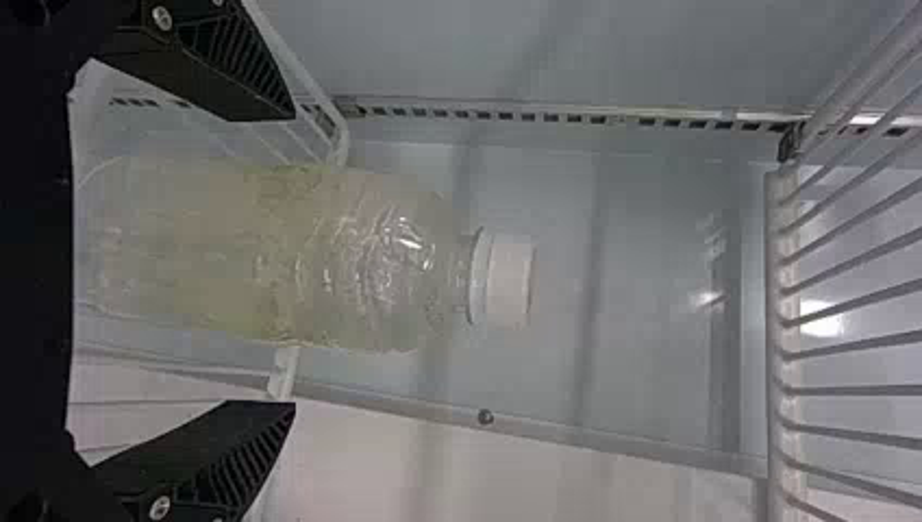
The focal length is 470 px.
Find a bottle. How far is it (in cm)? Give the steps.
Position in the image: (309, 255)
Endpoints: (296, 341), (311, 166)
Span in pixels = √((311 - 296)² + (341 - 166)²) = 176 px
Actual span ≈ 5.5 cm
Distance = focal length × actual span / span in pixels = 470 × 5.5 / 176 = 14.7 cm
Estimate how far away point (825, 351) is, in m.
0.203
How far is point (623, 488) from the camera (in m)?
0.250
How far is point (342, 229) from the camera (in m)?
0.134
